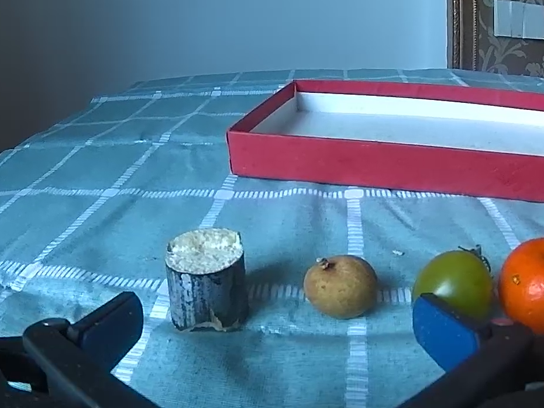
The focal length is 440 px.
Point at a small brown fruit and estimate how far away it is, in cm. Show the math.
Pixel: (341, 287)
Opposite edges: (303, 287), (378, 287)
Span in the image = 378 − 303 = 75 px
Real span ≈ 3.1 cm
Depth = focal length × real span ÷ span in the image = 440 × 3.1 ÷ 75 = 18.2 cm
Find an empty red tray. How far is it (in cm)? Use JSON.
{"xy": [437, 170], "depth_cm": 26.9}
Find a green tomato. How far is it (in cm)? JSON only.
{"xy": [453, 287], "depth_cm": 15.2}
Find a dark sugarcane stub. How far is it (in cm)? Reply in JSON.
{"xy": [206, 281], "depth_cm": 16.6}
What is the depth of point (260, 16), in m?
0.865
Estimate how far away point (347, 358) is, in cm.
15.6
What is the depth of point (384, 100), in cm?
43.3
